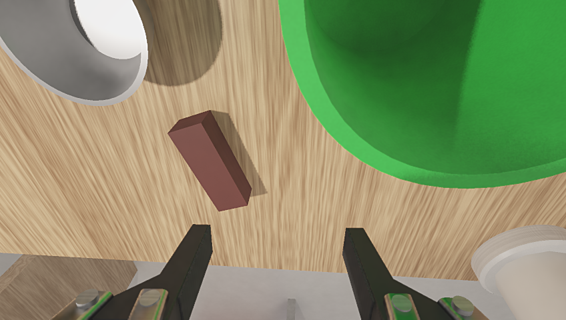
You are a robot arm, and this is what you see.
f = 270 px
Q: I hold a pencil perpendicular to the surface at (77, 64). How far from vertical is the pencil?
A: 69 deg
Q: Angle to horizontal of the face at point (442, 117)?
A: 90 deg
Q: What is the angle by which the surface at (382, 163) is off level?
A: 0 deg
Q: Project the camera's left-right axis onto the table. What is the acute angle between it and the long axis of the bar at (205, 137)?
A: 71 deg
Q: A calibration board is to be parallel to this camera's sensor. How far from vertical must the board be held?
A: 55 deg
